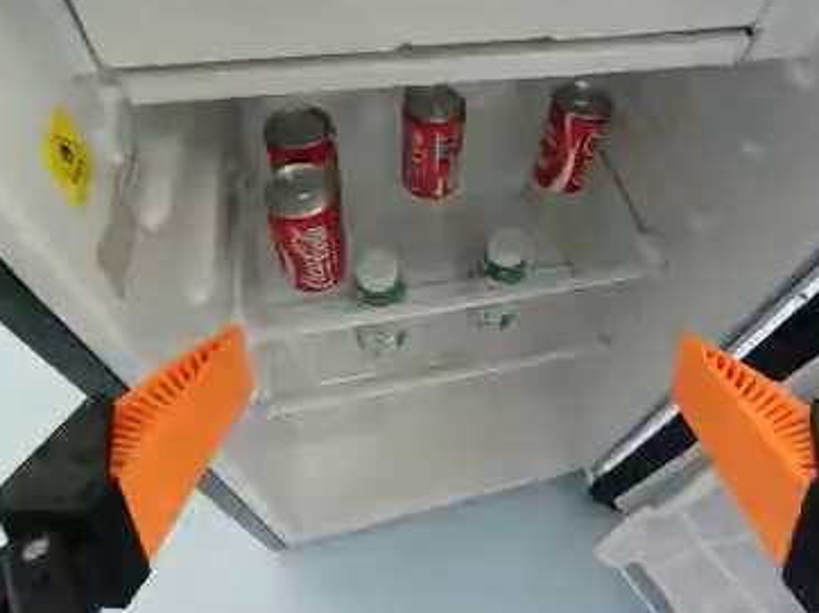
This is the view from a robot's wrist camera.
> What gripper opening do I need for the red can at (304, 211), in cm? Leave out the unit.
5.1
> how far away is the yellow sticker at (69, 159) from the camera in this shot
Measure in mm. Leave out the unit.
214
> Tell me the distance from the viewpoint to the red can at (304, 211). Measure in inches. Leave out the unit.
15.3
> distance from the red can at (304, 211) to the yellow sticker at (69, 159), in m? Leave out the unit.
0.181
